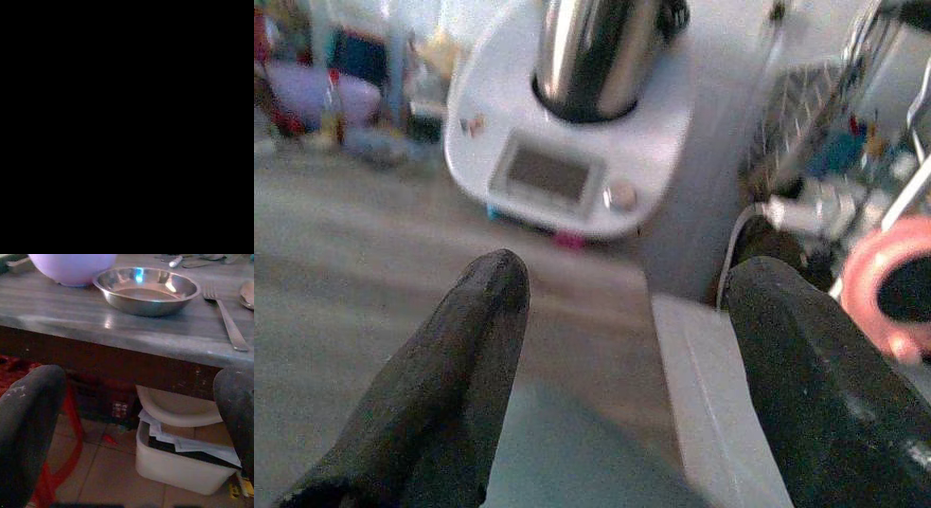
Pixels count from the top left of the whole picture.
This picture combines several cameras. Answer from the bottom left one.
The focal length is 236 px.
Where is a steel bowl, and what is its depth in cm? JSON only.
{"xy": [146, 282], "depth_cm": 35.6}
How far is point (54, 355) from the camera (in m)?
0.301
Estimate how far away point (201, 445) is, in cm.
66.1
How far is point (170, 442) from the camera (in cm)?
67.2
